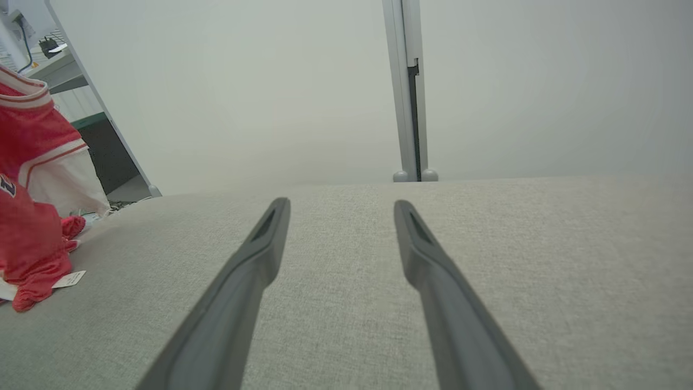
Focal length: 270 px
In this picture, how far from the camera is the surface at (201,135) (mm)? Just the number.
=> 827
Which of the two, the surface at (106,284) or the surface at (135,59), is further from the camera?
=> surface at (135,59)
Checking: how far is the surface at (408,17) from my camera right now (mm)? Just the number.
=> 513
Let me know the depth of the surface at (618,46). (in mm) Just the number.
=> 434
Quick one: the surface at (346,329) nearer the lens than the surface at (328,101)?
=> yes
Quick check: how far is the surface at (328,101) from the surface at (201,135) (mm)? Just the number.
=> 450
Give the 3D distance separating the surface at (135,59) and the surface at (618,46). (in mm) Just the number.
=> 1147
